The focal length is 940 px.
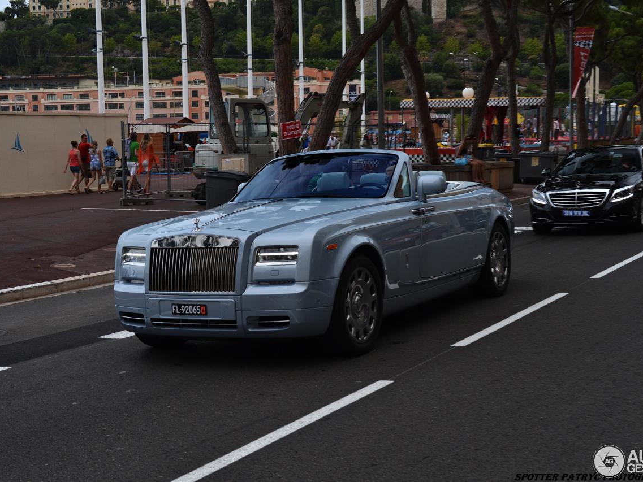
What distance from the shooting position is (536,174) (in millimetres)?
35718

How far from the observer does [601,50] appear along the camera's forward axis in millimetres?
46167

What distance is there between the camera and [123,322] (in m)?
7.52

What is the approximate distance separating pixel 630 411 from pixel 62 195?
26.8 m

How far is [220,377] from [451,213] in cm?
323

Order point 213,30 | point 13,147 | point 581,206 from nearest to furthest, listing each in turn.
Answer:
point 581,206 → point 213,30 → point 13,147

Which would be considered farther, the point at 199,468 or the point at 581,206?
the point at 581,206

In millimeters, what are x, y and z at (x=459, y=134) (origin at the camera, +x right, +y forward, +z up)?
(8089, 55281, 6233)

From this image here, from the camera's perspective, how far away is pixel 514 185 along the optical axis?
35368mm

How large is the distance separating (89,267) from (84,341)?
553 centimetres

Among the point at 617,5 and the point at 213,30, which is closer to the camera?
the point at 213,30

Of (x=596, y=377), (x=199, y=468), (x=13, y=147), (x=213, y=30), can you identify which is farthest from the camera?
(x=13, y=147)

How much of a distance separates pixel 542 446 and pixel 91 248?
41.3 ft

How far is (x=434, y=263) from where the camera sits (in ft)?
28.5

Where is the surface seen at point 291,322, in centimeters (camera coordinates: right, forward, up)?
(-22, 686, -60)

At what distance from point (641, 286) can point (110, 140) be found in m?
23.4

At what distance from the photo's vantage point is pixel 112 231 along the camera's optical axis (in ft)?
62.1

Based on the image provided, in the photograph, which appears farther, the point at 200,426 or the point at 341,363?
the point at 341,363

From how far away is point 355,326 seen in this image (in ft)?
24.2

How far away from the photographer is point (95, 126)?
3257 cm

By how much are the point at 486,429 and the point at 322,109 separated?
16019 mm

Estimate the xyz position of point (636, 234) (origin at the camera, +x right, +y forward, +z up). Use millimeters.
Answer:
(5727, 17169, 113)

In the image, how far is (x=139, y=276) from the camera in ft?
23.9
